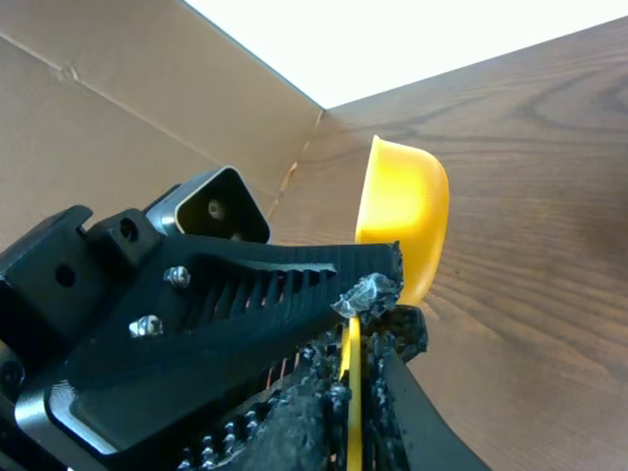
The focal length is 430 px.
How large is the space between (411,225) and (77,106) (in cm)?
74.3

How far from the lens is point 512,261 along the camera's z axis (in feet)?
1.261

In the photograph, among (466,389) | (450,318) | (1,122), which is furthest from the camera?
(1,122)

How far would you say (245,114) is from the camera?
843 millimetres

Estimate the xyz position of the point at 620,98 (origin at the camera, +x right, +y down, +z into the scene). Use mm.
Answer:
(281, -125, 369)

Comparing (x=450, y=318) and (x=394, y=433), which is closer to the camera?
(x=394, y=433)

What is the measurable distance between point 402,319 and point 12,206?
0.751 m

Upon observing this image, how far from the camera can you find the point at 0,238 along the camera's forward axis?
0.679m

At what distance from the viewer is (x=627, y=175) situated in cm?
33.4

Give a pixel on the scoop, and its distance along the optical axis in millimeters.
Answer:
(404, 215), 131 millimeters

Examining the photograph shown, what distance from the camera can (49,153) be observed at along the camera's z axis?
2.286 feet

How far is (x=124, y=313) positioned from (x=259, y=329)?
40 mm

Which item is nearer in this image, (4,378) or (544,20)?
(4,378)

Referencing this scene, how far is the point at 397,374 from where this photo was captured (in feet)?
0.260

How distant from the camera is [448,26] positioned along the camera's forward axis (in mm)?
533

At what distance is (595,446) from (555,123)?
298 millimetres

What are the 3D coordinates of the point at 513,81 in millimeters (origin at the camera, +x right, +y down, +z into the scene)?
(239, -184, 492)

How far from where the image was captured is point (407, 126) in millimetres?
633
